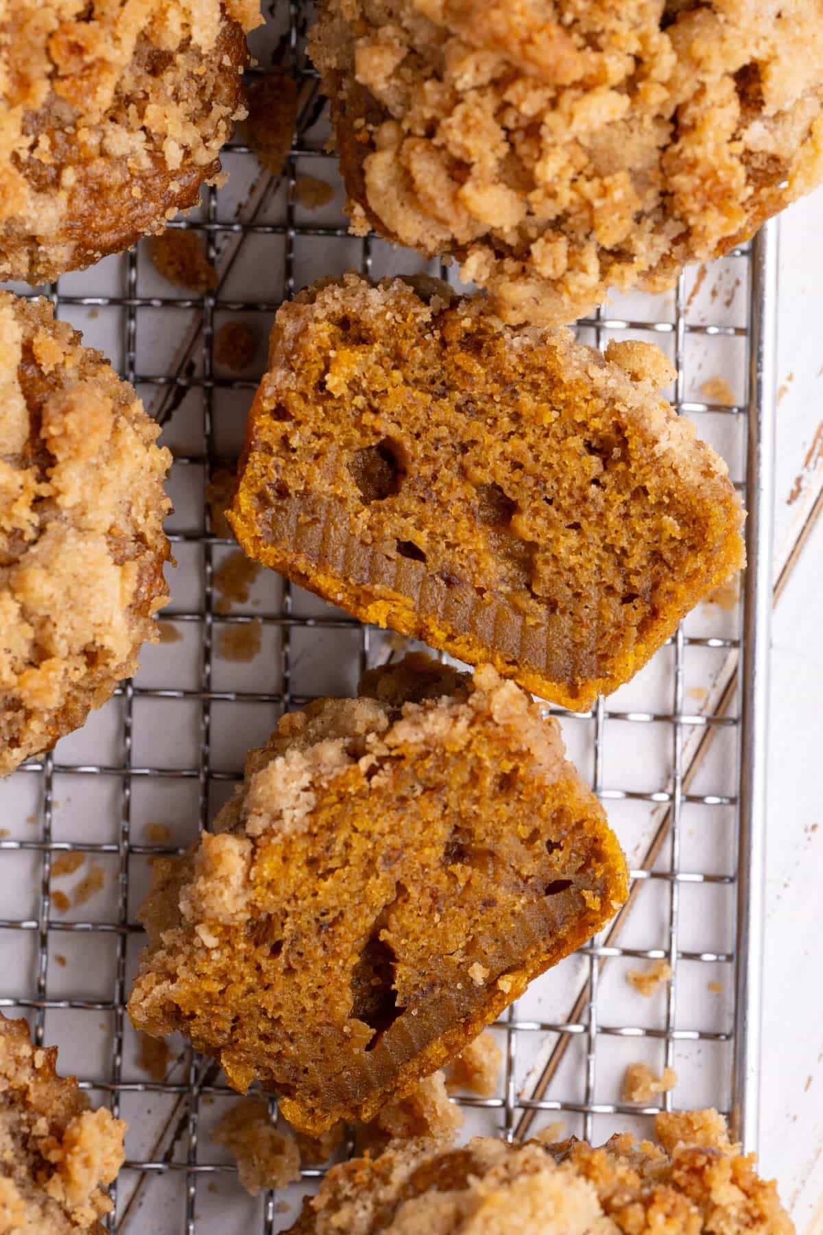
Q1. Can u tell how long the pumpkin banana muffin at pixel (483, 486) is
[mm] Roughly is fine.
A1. 68 millimetres

